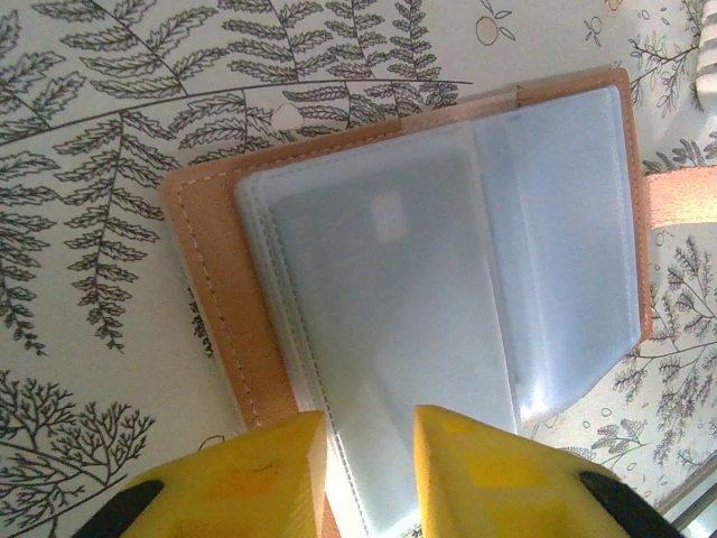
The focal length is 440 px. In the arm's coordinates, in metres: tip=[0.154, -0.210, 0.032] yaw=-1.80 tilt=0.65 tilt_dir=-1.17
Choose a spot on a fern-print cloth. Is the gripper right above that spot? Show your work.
Fern-print cloth: pixel (123, 92)
Spot straight below the gripper: (354, 418)
Error right in the picture ≈ -0.042 m
Error up in the picture ≈ 0.069 m
Picture right, in the arm's axes = (cos(yaw), sin(yaw)) = (cos(-1.80), sin(-1.80)) = (-0.227, -0.974)
Picture up, in the arm's axes = (-sin(yaw), cos(yaw)) = (0.974, -0.227)
Move = error right · picture right + error up · picture up = -0.042 · (-0.227, -0.974) + 0.069 · (0.974, -0.227) = (0.077, 0.025) m
New position = tip + move = (0.154, -0.210) + (0.077, 0.025) = (0.231, -0.185) m
Distance to move = √(0.077² + 0.025²) = 0.081 m
Lined up (within 0.02 m)? 0.081 ≥ 0.02, so no
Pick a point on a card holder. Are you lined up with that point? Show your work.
Card holder: pixel (449, 266)
Spot straight below the gripper: (354, 418)
Error right in the picture ≈ 0.027 m
Error up in the picture ≈ 0.033 m
Picture right, in the arm's axes = (cos(yaw), sin(yaw)) = (cos(-1.80), sin(-1.80)) = (-0.227, -0.974)
Picture up, in the arm's axes = (-sin(yaw), cos(yaw)) = (0.974, -0.227)
Move = error right · picture right + error up · picture up = 0.027 · (-0.227, -0.974) + 0.033 · (0.974, -0.227) = (0.026, -0.034) m
New position = tip + move = (0.154, -0.210) + (0.026, -0.034) = (0.180, -0.244) m
Distance to move = √(0.026² + (-0.034)²) = 0.043 m
Lined up (within 0.02 m)? 0.043 ≥ 0.02, so no
